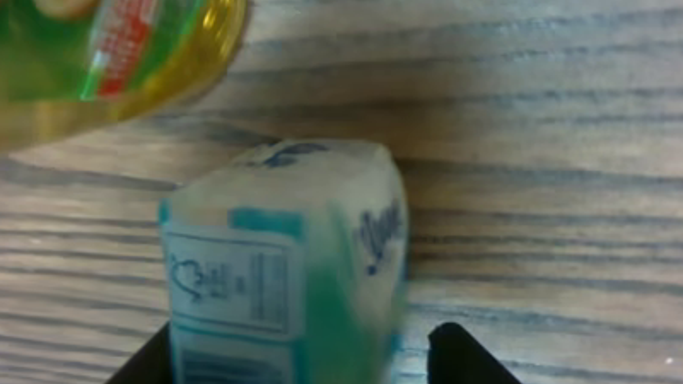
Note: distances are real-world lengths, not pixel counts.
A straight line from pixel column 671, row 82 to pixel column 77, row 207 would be 12.6 centimeters long.
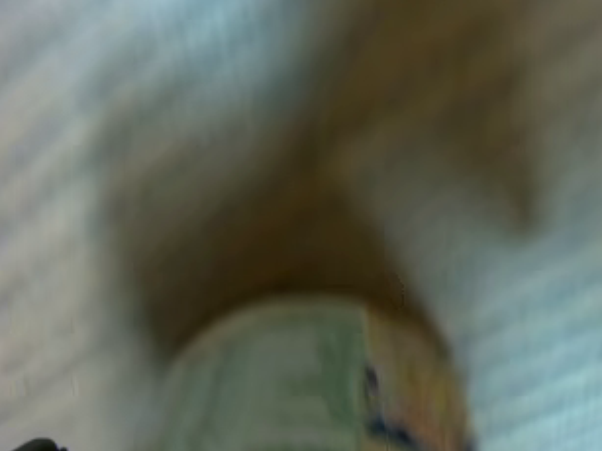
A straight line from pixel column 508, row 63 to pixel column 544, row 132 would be 1.4 centimeters long.
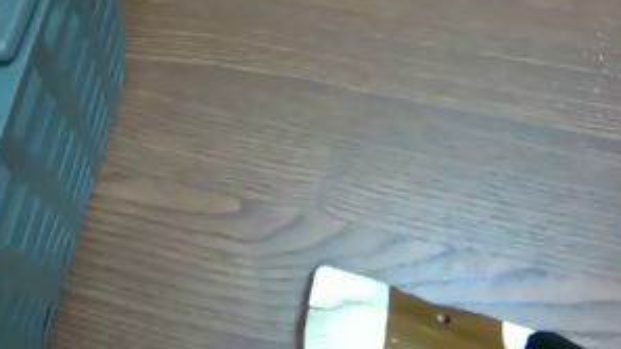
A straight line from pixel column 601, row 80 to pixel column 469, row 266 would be 15.5 centimeters long.
